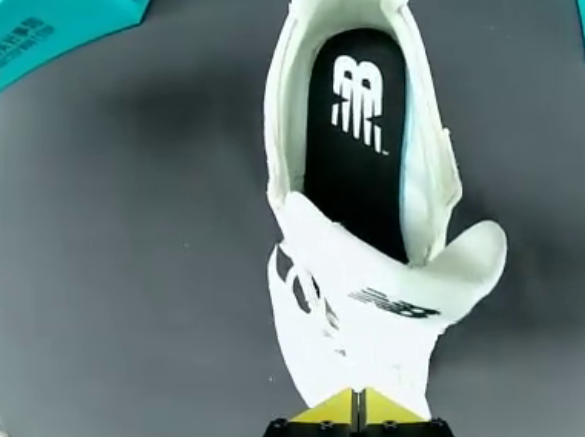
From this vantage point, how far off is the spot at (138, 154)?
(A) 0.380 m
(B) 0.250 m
(B)
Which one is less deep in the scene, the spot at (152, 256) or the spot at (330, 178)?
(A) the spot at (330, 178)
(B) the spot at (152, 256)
(A)
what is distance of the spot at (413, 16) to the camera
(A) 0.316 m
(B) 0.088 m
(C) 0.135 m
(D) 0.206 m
(D)
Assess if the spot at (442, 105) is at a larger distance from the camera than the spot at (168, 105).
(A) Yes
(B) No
(B)
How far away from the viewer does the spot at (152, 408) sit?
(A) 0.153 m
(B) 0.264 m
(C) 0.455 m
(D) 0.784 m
(B)
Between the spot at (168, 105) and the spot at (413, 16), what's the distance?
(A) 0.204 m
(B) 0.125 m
(A)
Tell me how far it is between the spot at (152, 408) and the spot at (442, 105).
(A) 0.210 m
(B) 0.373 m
(B)
